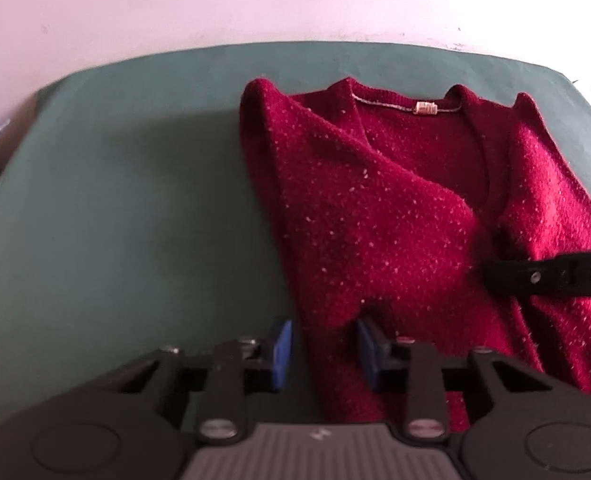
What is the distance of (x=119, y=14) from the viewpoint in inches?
12.85

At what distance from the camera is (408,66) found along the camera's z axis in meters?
0.357

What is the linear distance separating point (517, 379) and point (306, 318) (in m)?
0.090

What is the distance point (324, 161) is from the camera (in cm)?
20.3

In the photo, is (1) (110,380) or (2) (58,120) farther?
(2) (58,120)

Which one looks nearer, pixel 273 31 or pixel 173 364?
pixel 173 364

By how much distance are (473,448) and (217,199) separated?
203 millimetres

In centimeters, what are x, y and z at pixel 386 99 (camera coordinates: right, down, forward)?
(7.7, -12.2, 28.7)

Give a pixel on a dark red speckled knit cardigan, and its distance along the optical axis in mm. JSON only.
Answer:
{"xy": [384, 209], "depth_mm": 177}

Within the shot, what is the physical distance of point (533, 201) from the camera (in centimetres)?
18.5

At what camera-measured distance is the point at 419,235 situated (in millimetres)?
172

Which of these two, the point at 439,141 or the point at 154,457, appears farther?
the point at 439,141

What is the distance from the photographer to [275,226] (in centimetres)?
20.1

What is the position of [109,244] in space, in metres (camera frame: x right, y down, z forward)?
(-0.116, 0.003, 0.201)

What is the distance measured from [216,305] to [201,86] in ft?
0.776

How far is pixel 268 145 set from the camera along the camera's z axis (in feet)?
0.742

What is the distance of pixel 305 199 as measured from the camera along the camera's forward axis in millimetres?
187
